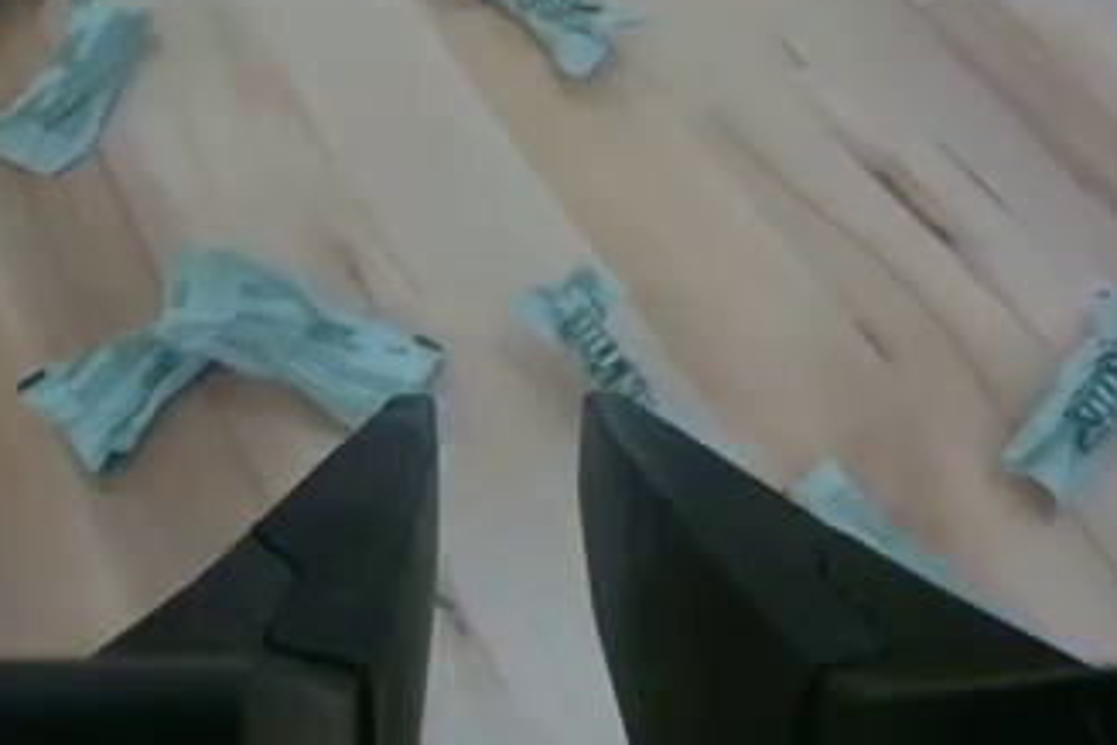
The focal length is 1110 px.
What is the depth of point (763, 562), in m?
0.071
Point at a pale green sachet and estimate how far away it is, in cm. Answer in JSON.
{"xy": [39, 134], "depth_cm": 29.0}
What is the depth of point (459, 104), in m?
0.300
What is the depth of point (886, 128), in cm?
29.5
